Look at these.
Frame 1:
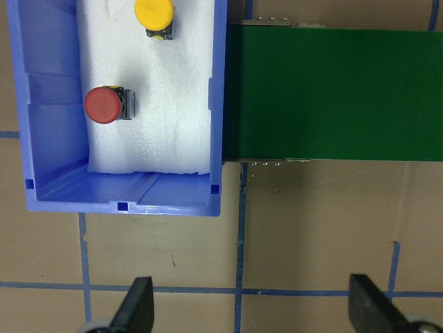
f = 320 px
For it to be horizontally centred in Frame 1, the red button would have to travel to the right.
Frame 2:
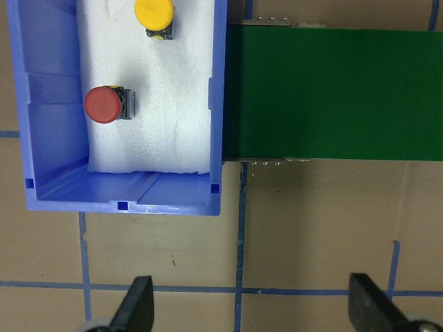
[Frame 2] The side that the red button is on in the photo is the left.
